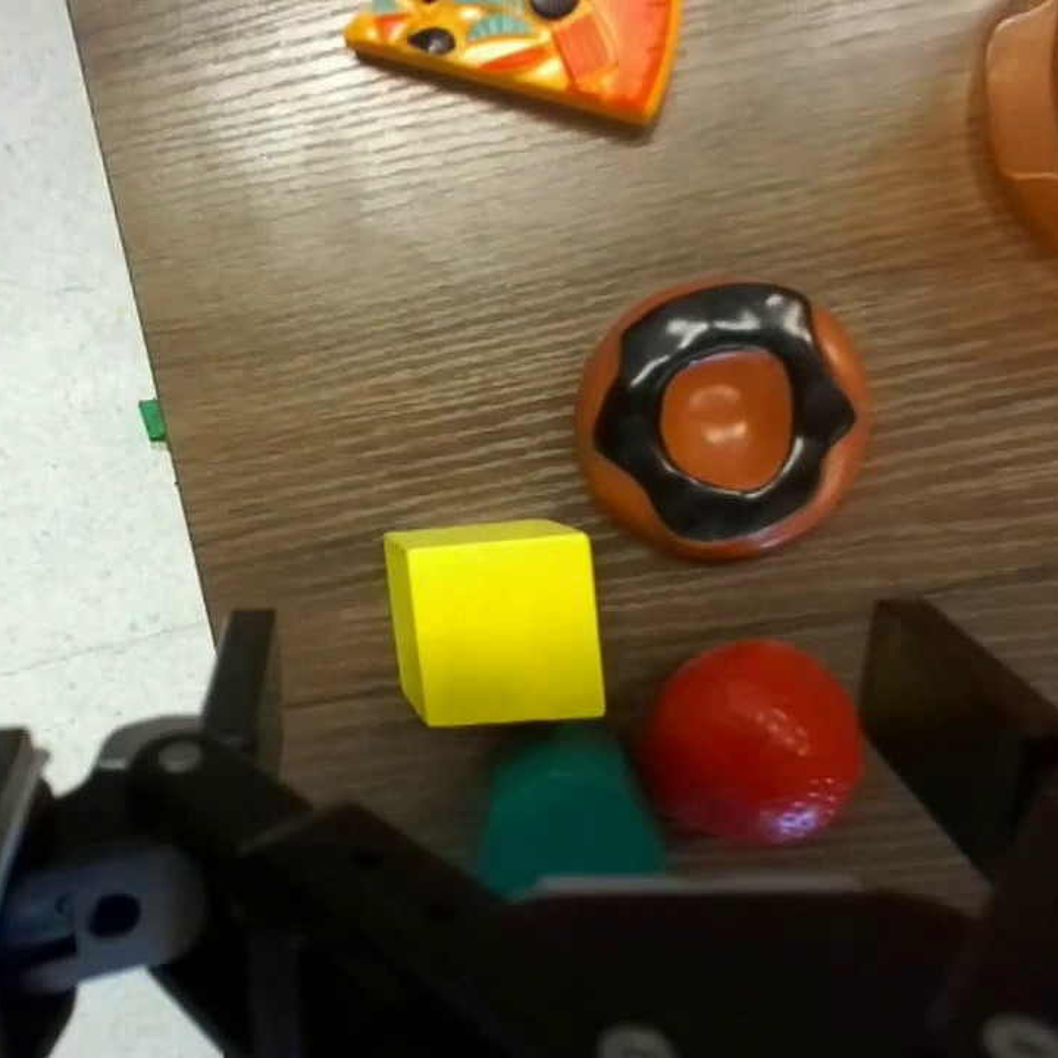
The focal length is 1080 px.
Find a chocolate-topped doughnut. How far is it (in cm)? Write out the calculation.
Position in the image: (723, 419)
Endpoints: (575, 420), (870, 420)
Apparent span = 870 - 575 = 295 px
Actual span ≈ 5.8 cm
Depth = focal length × actual span / apparent span = 1080 × 5.8 / 295 = 21.2 cm
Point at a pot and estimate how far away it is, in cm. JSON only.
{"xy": [1021, 112], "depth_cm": 19.0}
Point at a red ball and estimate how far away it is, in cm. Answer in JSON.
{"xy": [756, 742], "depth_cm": 21.7}
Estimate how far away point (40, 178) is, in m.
0.982
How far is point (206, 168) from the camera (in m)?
0.253
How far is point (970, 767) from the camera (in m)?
0.133
